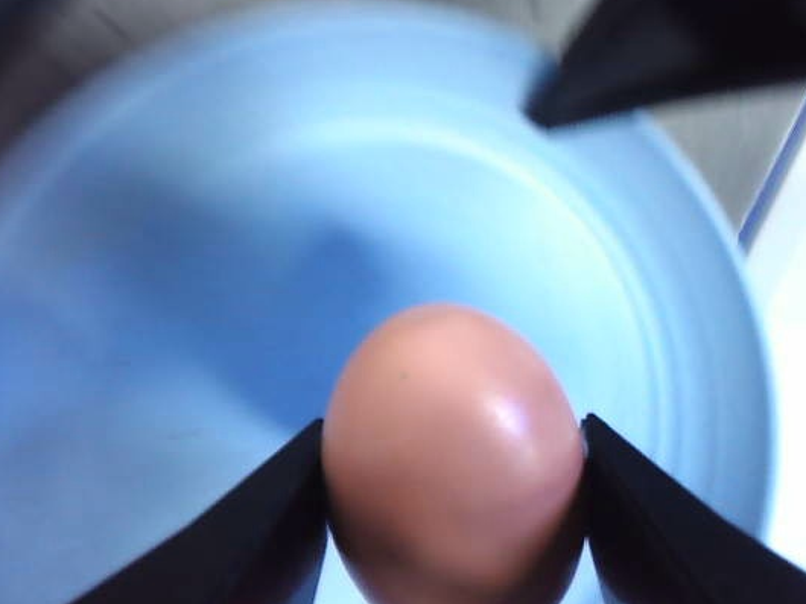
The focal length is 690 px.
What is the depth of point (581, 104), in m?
0.172
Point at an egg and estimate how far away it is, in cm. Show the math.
Pixel: (452, 440)
Endpoints: (323, 469), (581, 469)
Apparent size = 581 - 323 = 258 px
True size ≈ 4.0 cm
Distance = focal length · true size / apparent size = 690 · 4.0 / 258 = 10.7 cm
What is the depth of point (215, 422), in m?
0.193
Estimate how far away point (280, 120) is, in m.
0.206
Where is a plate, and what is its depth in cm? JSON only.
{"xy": [292, 174], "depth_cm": 20.6}
